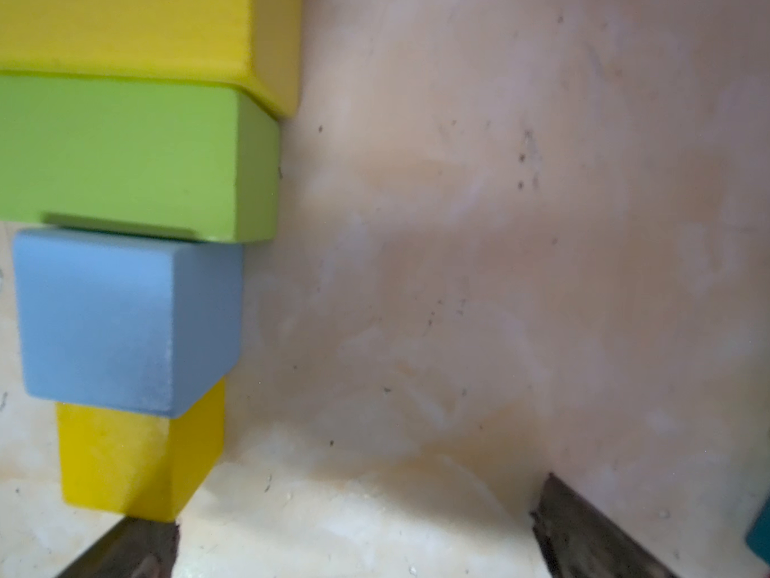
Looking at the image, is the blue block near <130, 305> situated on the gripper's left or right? left
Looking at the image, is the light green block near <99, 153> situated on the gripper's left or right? left
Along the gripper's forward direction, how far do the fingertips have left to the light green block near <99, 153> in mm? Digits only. 8
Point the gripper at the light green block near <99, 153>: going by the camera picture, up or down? up
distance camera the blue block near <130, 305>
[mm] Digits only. 67
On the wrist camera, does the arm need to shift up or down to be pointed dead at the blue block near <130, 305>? up
